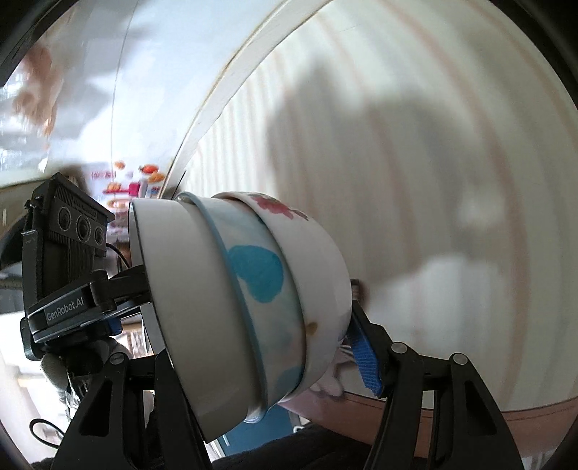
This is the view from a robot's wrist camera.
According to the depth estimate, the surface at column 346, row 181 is 189 mm from the camera.
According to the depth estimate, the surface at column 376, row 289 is 174 mm from the camera.
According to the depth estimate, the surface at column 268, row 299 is 73 mm from the camera.
